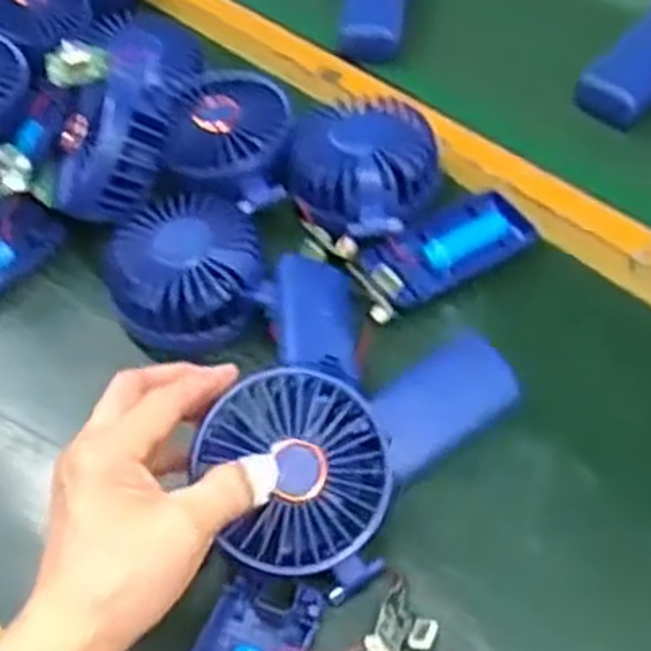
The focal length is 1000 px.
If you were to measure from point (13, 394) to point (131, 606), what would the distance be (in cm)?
24.4

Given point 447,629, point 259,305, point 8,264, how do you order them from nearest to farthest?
point 447,629 → point 259,305 → point 8,264

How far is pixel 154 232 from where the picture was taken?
0.54 metres

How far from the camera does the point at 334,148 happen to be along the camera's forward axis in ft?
1.88

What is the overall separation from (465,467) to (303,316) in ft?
0.36

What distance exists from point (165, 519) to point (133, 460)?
28mm

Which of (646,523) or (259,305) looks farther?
(259,305)

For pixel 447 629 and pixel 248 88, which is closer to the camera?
pixel 447 629

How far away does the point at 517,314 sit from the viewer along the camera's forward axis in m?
0.55

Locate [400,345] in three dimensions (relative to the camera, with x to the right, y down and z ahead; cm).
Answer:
(3.9, 1.1, 52.5)

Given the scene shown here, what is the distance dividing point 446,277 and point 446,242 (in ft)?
0.07

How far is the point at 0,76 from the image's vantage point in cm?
56.8

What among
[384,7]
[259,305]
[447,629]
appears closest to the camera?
[447,629]

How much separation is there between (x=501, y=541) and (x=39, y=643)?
0.21 meters

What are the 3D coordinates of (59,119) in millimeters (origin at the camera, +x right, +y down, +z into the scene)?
(-156, -121, 577)

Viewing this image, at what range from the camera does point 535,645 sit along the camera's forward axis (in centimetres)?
42.7

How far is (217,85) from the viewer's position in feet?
2.03

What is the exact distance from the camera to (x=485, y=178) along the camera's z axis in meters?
0.59

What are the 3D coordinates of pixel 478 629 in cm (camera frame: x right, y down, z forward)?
(6.6, 13.1, 43.3)

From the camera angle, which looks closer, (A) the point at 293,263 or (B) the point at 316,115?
(A) the point at 293,263

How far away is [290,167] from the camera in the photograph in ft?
1.89

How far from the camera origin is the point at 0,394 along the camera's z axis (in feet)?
1.88
